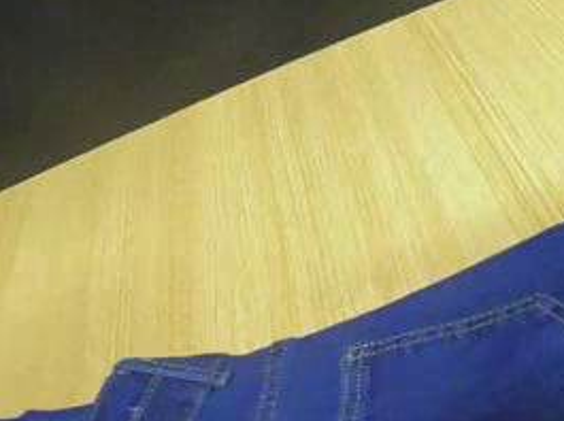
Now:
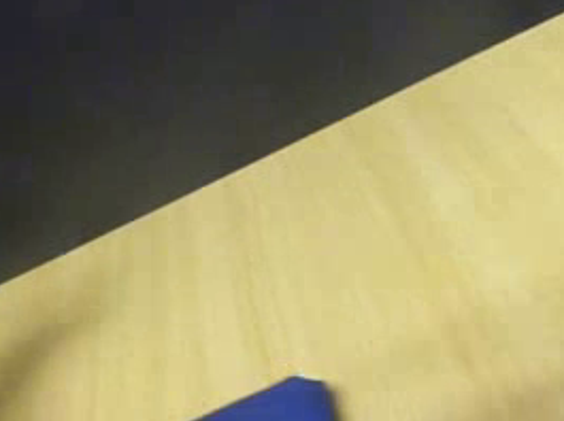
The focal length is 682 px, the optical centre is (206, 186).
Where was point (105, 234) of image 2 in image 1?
[266, 76]
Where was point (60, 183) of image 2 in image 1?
[232, 6]
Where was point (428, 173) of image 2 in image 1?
out of view
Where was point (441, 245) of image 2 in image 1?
out of view
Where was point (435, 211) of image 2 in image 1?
out of view
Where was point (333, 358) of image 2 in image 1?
out of view
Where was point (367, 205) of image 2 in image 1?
out of view
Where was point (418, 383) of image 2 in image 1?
out of view
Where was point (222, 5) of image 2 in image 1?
out of view
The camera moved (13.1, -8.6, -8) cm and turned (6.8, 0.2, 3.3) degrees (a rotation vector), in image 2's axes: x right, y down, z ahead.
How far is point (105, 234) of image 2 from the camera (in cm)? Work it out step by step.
Same point in image 1: (266, 76)
Lens distortion: too large to triangulate
Depth by eye ~ 60.4 cm
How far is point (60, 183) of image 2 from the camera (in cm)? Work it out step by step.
Same point in image 1: (232, 6)
Lens distortion: too large to triangulate
Depth by eye ~ 55.8 cm
